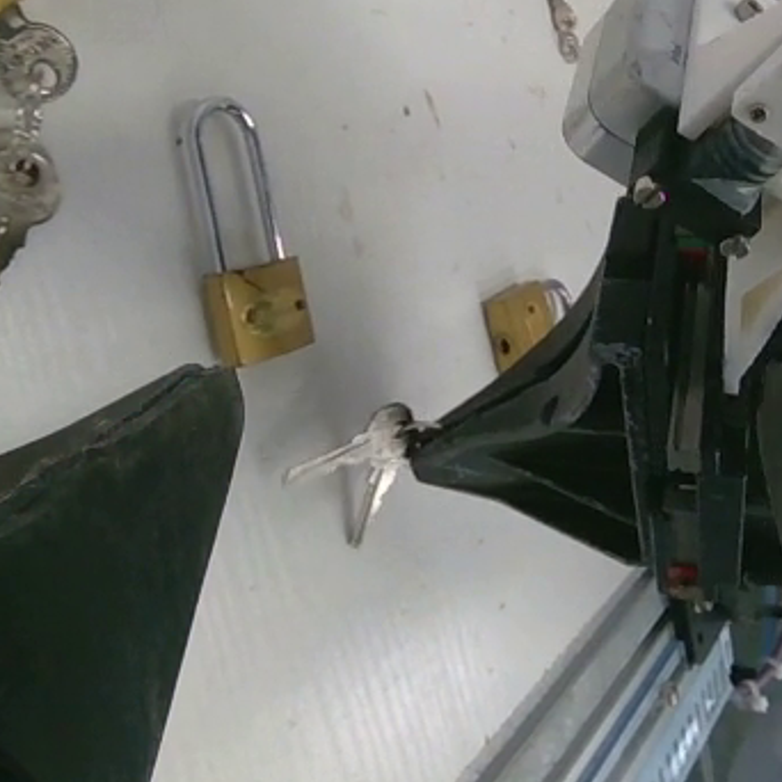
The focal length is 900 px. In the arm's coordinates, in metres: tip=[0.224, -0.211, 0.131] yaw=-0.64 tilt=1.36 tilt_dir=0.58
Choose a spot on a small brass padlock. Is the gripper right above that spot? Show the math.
Small brass padlock: at (524, 312)
Where the gripper would land: (88, 425)
Error right in the picture ≈ 0.174 m
Error up in the picture ≈ 0.063 m
Picture right, in the arm's axes = (cos(yaw), sin(yaw)) = (cos(-0.64), sin(-0.64)) = (0.802, -0.597)
Picture up, in the arm's axes = (-sin(yaw), cos(yaw)) = (0.597, 0.802)
Move = error right × picture right + error up × picture up = 0.174 × (0.802, -0.597) + 0.063 × (0.597, 0.802) = (0.177, -0.053) m
Target = tip + move = (0.224, -0.211) + (0.177, -0.053) = (0.401, -0.264) m
Length of the move = √(0.177² + (-0.053)²) = 0.185 m
Lined up (within 0.02 m)? 0.185 ≥ 0.02, so no
